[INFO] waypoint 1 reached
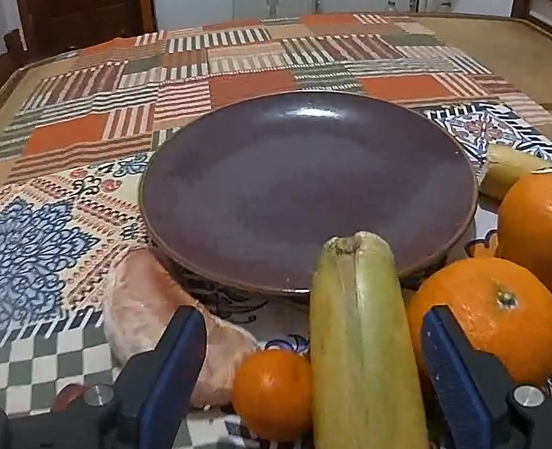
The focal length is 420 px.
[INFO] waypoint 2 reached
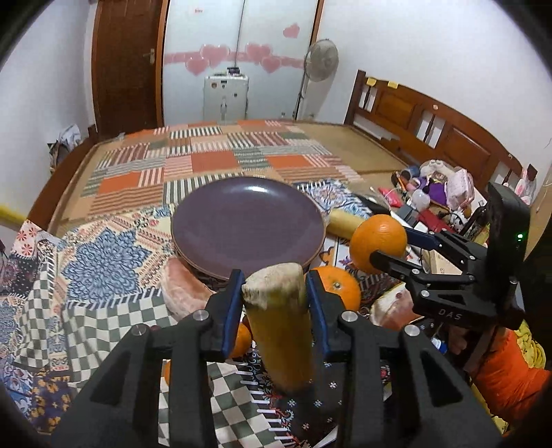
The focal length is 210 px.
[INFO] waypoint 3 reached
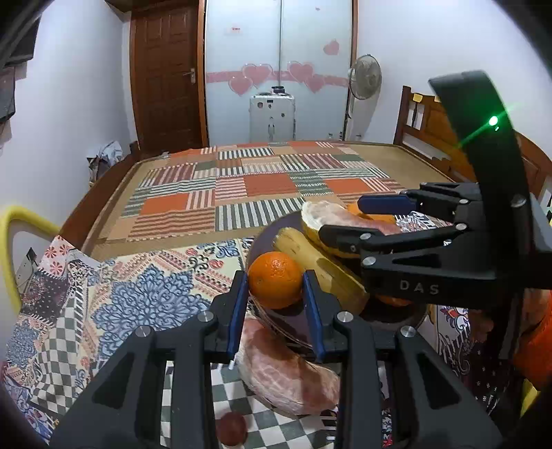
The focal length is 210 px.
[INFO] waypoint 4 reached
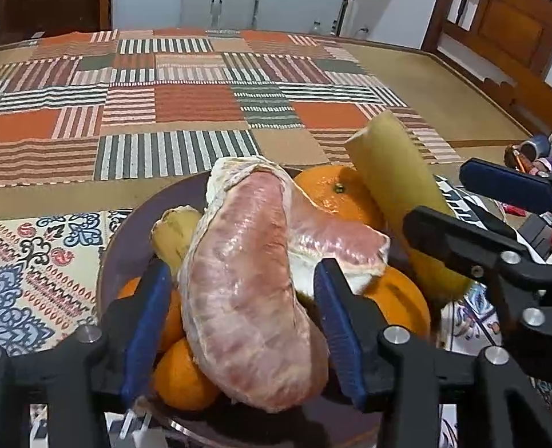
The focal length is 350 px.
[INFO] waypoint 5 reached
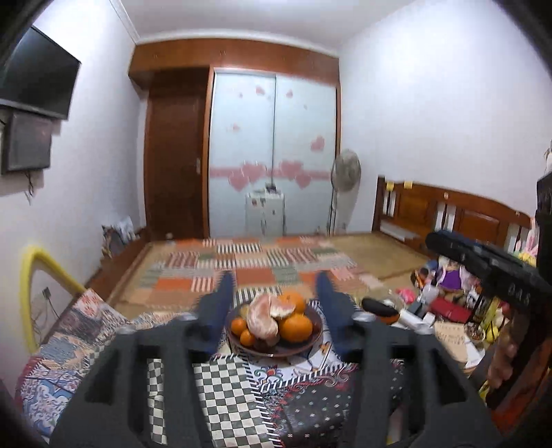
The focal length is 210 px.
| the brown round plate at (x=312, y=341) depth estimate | 34 cm. |
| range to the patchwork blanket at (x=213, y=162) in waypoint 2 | 79 cm. |
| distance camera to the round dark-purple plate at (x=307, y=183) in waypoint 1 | 25 cm. |
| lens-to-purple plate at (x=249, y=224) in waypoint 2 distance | 28 cm. |
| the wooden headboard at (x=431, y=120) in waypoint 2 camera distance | 95 cm. |
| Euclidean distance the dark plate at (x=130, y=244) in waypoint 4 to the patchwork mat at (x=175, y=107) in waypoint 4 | 57 cm. |
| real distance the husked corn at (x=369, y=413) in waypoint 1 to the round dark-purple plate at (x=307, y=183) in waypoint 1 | 16 cm. |
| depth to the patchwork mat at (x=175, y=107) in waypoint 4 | 68 cm. |
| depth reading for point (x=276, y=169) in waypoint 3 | 90 cm. |
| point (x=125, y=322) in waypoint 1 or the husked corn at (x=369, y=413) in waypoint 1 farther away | Point (x=125, y=322) in waypoint 1. |
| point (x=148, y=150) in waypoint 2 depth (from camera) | 82 cm. |
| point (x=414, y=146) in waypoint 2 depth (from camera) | 111 cm. |
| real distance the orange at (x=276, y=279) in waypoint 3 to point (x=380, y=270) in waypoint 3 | 5 cm. |
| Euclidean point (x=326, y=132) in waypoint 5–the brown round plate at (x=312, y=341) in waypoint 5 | 242 cm. |
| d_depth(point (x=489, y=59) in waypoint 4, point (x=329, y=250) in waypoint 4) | 100 cm. |
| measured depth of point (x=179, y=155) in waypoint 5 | 250 cm. |
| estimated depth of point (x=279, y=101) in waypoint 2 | 202 cm. |
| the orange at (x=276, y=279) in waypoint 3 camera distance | 11 cm. |
